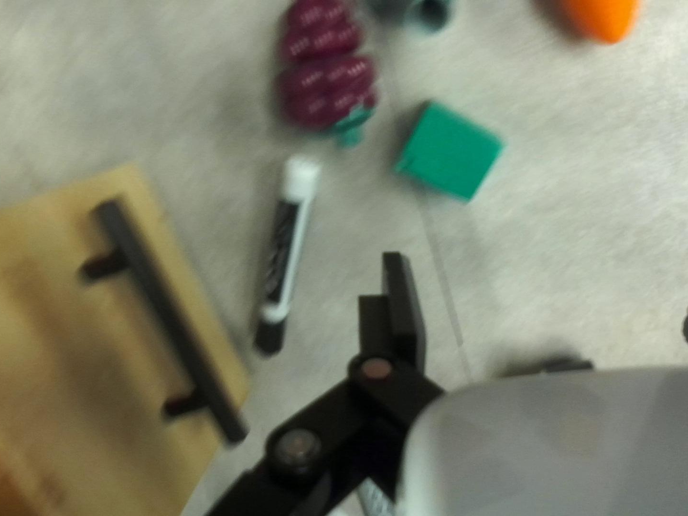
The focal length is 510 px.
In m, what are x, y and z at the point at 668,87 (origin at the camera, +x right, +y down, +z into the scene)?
(0.152, -0.080, 0.238)

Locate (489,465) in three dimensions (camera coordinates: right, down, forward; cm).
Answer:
(2.1, 3.0, 7.2)

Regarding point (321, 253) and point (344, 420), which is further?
point (321, 253)

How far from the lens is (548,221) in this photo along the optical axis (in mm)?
270

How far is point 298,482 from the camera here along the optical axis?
9.5 centimetres

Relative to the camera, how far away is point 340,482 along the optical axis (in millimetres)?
105

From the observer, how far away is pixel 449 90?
257 millimetres

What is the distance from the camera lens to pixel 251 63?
0.27m

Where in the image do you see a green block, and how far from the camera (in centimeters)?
(451, 150), 23.6 centimeters

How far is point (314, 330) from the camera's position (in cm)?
32.1

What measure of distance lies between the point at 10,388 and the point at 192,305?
0.400 ft

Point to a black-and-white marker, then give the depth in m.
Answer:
(286, 256), 0.286 m

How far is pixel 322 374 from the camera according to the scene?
1.087 ft

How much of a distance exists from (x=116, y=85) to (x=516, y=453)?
29.0 cm

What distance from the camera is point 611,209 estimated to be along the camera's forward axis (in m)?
0.26

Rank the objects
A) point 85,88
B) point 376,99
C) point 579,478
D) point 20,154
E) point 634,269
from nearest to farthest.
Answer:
point 579,478, point 376,99, point 634,269, point 85,88, point 20,154

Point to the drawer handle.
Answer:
[172,326]

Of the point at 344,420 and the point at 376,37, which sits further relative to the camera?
the point at 376,37

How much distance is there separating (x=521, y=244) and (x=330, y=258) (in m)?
0.11

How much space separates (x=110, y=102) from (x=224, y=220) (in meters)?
0.09

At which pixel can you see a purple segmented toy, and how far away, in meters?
(327, 64), 0.223 meters
